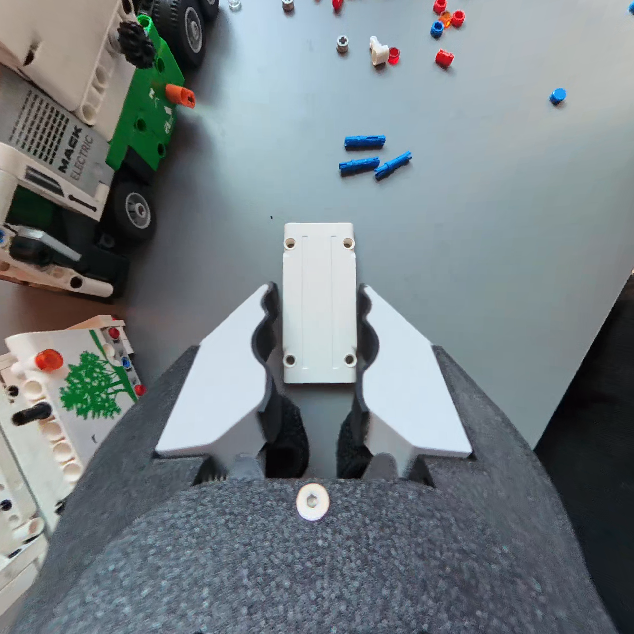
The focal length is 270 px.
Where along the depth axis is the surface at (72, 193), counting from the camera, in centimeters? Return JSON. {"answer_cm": 10.3}
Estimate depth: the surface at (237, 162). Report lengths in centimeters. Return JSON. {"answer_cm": 16.0}
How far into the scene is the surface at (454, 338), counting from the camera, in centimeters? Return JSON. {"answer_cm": 15.2}
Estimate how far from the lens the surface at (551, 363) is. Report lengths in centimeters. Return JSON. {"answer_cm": 15.1}
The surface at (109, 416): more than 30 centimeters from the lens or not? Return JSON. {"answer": false}
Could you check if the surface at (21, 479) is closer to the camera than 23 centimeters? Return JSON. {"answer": true}
